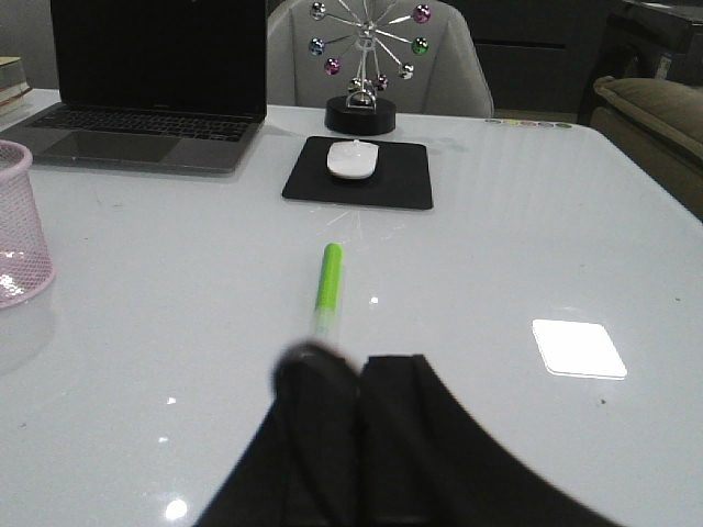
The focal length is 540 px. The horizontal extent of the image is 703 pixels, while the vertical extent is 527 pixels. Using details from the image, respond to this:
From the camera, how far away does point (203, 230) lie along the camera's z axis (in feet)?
1.675

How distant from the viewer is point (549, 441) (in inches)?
12.46

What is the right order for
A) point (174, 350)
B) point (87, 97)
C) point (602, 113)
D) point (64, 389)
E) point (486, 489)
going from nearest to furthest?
point (486, 489)
point (64, 389)
point (174, 350)
point (87, 97)
point (602, 113)

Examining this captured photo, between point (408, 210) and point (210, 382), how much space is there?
30.2cm

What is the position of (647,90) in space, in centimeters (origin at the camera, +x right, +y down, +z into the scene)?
(78.2, -41.9, 142.6)

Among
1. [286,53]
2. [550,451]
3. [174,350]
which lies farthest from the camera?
[286,53]

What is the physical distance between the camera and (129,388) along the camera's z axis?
1.099ft

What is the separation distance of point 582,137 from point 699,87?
3.637 ft

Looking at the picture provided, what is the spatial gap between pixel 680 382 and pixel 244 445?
28.8 cm

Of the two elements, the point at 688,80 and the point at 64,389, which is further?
the point at 688,80

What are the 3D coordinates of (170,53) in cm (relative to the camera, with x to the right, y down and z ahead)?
(-25.1, -27.9, 77.0)

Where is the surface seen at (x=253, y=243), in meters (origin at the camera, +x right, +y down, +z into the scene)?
(-0.087, -0.007, 0.495)

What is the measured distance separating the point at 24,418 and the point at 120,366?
59mm

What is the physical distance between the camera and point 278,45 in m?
0.956

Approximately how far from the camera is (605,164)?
28.48 inches

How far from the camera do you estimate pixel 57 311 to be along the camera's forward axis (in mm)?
396

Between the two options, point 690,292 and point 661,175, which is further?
point 661,175

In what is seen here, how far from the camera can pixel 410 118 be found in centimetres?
85.5

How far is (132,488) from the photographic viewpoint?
27.7 centimetres

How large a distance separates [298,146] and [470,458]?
2.195ft

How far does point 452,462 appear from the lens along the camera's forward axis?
3.21 inches

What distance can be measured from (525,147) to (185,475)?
2.098 feet

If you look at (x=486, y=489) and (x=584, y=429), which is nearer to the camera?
(x=486, y=489)
